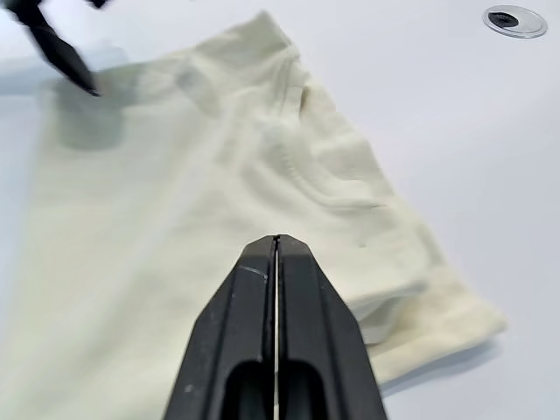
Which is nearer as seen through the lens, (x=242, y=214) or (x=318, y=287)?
(x=318, y=287)

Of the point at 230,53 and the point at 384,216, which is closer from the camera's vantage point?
the point at 384,216

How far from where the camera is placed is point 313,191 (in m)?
0.178

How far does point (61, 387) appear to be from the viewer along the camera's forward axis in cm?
12.8

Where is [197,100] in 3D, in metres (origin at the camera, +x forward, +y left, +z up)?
(0.236, 0.073, 0.111)

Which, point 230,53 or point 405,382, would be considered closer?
point 405,382

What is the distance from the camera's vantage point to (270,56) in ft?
0.835

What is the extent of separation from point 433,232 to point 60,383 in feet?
0.694

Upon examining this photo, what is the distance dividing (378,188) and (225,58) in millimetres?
197

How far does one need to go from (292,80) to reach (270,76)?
22 millimetres

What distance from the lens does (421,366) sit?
12.5 centimetres

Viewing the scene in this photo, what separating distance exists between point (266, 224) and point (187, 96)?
0.153 metres

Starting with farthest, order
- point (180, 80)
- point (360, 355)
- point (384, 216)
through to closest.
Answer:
point (180, 80) > point (384, 216) > point (360, 355)

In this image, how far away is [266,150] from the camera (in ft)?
0.646

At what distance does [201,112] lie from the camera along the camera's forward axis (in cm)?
23.0

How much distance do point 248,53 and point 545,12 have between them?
11.78 inches

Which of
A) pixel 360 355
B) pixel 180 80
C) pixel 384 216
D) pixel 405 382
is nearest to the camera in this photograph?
pixel 360 355

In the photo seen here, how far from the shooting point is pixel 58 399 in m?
0.126

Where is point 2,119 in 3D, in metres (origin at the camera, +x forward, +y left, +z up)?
(0.236, 0.253, 0.096)

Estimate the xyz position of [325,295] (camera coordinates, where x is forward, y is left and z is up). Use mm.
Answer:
(65, -11, -17)

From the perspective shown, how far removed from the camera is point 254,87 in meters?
0.241

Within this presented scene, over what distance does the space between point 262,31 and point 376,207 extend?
0.703 feet

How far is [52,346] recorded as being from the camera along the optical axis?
0.137 metres
